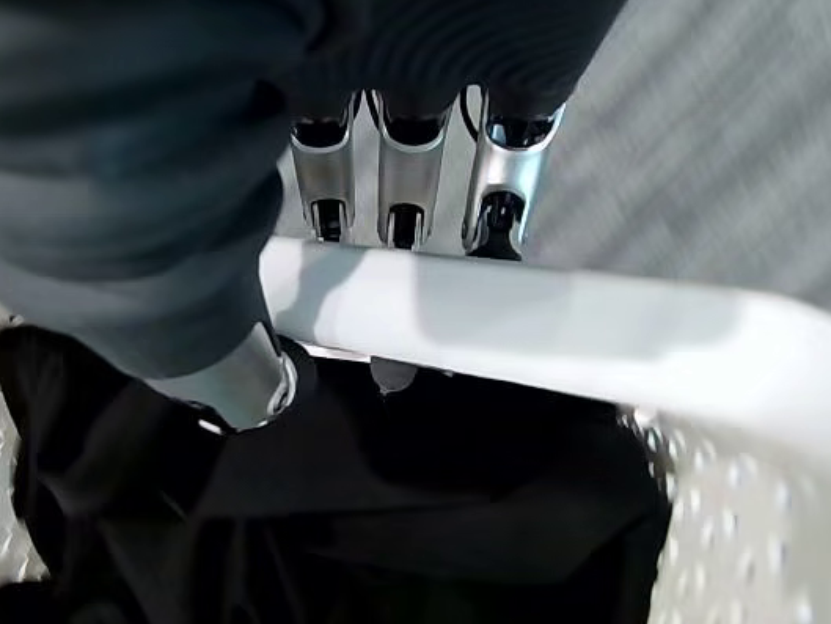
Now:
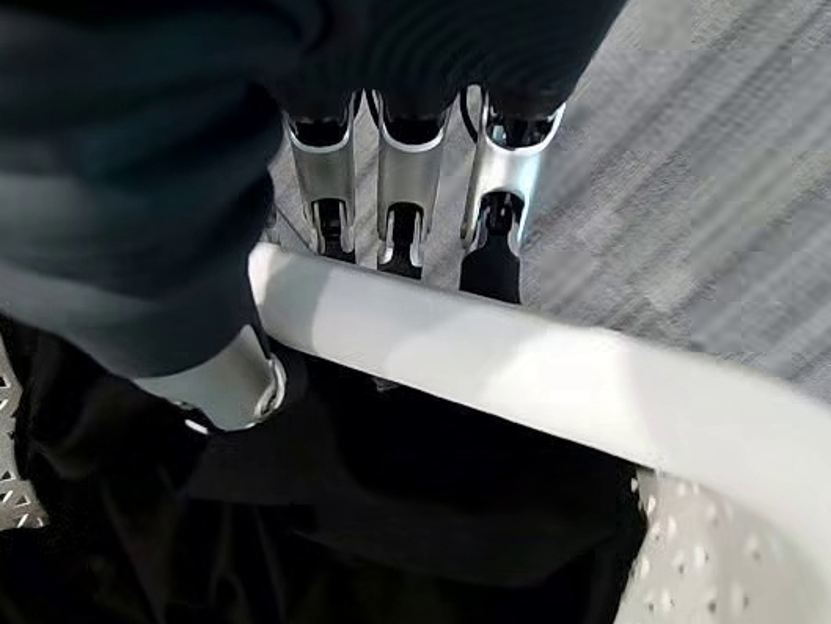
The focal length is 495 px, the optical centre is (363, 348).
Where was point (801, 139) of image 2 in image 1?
hidden
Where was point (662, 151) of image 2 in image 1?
hidden
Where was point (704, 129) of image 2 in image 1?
hidden
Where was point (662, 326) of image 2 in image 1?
hidden
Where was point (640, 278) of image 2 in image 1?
hidden
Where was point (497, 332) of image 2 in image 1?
moved
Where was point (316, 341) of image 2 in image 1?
moved
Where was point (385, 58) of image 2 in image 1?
on the gripper
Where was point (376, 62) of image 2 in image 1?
on the gripper
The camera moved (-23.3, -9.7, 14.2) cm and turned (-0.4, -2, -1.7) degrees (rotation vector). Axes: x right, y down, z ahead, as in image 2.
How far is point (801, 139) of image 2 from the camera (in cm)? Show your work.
In image 1: hidden, so can't triangulate
Estimated depth: about 50.9 cm
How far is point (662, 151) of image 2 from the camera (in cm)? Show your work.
In image 1: hidden, so can't triangulate
Estimated depth: about 57.4 cm
